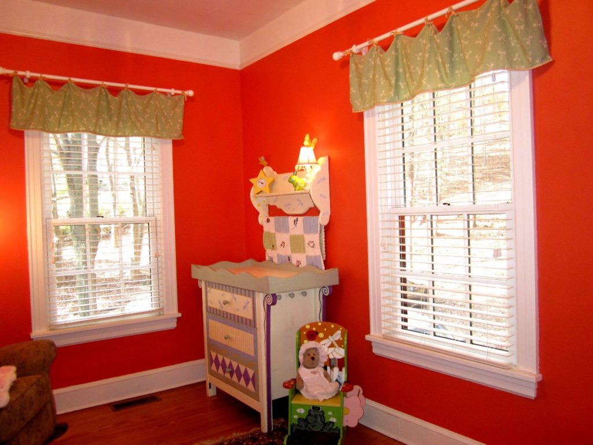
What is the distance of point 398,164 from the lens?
8.99ft

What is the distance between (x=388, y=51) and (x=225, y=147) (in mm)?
1835

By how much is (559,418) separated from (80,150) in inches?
127

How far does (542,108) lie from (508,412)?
1361 mm

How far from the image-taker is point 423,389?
8.73 ft

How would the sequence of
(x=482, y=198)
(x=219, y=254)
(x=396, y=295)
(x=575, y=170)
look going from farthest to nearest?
(x=219, y=254) → (x=396, y=295) → (x=482, y=198) → (x=575, y=170)

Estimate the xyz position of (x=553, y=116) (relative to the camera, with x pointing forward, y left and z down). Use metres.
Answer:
(2.06, -1.07, -0.44)

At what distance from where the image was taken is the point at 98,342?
11.5 ft

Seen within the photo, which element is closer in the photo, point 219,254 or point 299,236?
point 299,236

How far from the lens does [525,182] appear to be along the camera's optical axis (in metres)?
2.15

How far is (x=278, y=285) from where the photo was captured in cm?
287

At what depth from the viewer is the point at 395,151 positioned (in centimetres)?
281

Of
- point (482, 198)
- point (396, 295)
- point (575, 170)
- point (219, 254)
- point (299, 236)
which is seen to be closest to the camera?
point (575, 170)

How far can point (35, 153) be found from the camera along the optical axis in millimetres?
3262

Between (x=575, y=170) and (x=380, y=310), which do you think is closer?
(x=575, y=170)

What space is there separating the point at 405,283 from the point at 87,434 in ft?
6.97

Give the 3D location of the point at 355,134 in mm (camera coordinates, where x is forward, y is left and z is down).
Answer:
(2994, -359, -530)

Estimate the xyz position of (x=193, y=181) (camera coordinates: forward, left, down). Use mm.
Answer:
(3918, 817, -327)

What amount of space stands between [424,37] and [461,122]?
46 cm

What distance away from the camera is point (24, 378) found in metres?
2.57

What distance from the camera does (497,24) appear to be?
6.95 ft

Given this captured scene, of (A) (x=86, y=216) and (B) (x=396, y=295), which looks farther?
(A) (x=86, y=216)

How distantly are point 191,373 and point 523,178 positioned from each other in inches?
113
